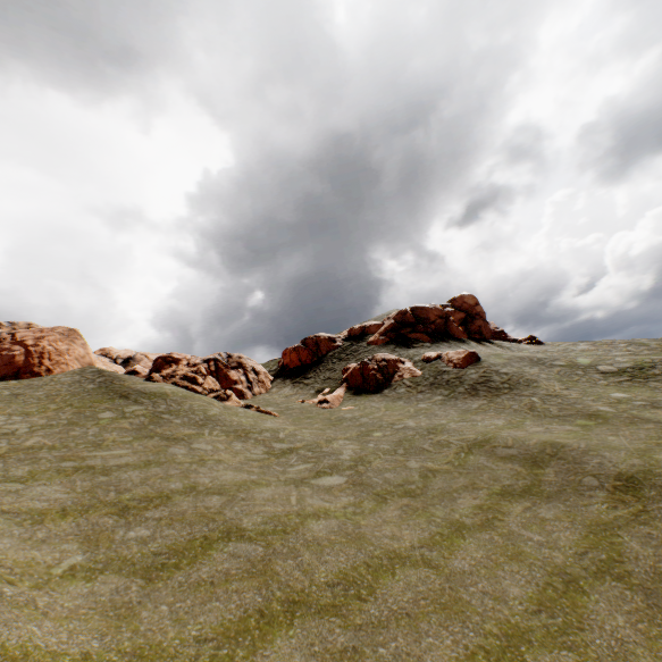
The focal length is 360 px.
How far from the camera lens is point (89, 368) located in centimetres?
3188

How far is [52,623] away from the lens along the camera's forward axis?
6505 millimetres

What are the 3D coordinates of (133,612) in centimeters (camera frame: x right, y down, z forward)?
(-402, 576, 725)

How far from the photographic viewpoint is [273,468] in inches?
637

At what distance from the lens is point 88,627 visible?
665 centimetres

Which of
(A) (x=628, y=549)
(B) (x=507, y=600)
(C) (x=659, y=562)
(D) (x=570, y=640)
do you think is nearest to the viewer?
(D) (x=570, y=640)

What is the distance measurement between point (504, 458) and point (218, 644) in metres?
13.6

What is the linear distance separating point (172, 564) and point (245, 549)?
1836 millimetres

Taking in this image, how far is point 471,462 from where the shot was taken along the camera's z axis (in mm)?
16212

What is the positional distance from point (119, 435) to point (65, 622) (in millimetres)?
12343

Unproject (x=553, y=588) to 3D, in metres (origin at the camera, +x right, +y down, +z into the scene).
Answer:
(5.37, 6.25, 8.56)

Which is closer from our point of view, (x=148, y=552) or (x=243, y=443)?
(x=148, y=552)

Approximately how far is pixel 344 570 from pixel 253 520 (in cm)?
345

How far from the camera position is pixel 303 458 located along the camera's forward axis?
1771 cm

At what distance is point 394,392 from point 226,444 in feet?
52.5

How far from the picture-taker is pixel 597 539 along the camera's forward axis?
33.4 ft

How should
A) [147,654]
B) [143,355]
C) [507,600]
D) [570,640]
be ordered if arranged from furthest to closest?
[143,355] > [507,600] > [570,640] > [147,654]

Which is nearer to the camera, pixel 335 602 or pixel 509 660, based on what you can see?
pixel 509 660

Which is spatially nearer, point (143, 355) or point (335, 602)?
point (335, 602)

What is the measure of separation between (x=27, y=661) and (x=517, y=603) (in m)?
9.36

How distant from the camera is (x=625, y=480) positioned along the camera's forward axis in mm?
12778

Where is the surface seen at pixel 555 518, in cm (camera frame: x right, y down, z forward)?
(724, 608, 1149)

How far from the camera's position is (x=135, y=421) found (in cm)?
1971
